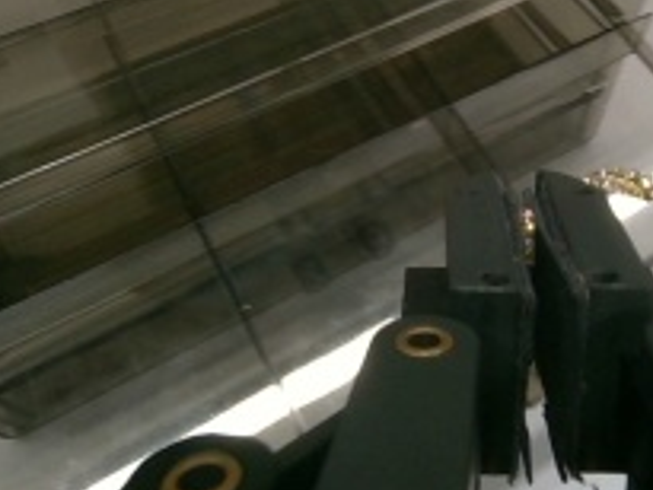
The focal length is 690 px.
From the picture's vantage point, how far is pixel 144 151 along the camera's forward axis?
0.175m

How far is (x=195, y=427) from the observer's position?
0.241 metres

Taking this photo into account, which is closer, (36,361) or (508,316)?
(508,316)

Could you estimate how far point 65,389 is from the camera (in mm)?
237

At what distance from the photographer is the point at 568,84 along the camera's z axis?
21.9 cm

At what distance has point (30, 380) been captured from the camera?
0.223 m

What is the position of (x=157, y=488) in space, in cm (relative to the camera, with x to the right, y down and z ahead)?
(-1.4, 2.0, 6.2)

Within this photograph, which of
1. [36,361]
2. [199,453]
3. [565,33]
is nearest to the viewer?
[199,453]

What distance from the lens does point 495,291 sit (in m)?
0.079

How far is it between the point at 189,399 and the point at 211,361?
14 millimetres

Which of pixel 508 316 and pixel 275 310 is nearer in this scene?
pixel 508 316

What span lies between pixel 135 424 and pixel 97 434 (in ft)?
0.039

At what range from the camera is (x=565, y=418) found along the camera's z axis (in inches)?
3.22

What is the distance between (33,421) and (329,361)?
0.308ft

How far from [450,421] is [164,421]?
0.646ft

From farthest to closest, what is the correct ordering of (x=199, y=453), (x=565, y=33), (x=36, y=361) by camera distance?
(x=565, y=33), (x=36, y=361), (x=199, y=453)

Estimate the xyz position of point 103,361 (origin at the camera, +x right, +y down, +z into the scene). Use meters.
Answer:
(-0.068, 0.036, 0.236)

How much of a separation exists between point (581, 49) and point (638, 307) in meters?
0.143

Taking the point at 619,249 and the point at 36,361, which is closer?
the point at 619,249

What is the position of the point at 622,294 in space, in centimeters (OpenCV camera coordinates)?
(3.3, 0.6, 7.4)

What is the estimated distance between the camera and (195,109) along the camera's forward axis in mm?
177

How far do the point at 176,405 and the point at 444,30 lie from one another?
0.152 m

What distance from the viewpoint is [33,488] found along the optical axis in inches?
9.41
